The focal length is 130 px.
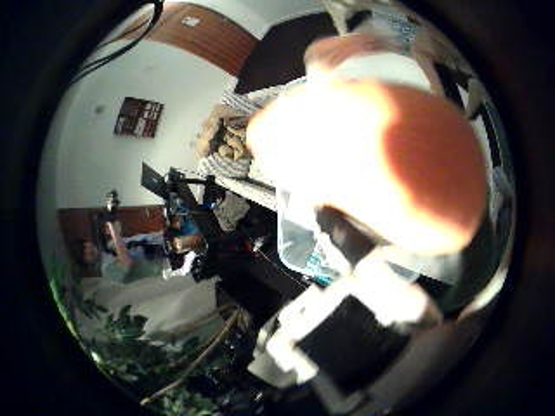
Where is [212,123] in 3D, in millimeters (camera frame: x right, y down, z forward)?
(-399, -516, 703)

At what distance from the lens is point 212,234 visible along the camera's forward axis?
28.05 inches

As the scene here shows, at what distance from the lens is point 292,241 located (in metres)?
0.322

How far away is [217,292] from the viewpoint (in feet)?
4.094

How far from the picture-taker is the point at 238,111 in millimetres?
802

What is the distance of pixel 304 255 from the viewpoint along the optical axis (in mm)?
303

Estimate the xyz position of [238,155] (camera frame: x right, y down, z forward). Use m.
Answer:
(-0.251, -0.340, 0.847)

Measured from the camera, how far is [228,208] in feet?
4.115

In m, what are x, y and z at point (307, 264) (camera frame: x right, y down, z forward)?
(0.072, 0.132, 0.270)

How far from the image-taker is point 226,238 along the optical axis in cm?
72.6

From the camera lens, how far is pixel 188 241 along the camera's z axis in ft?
1.955

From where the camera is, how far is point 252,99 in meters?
0.853
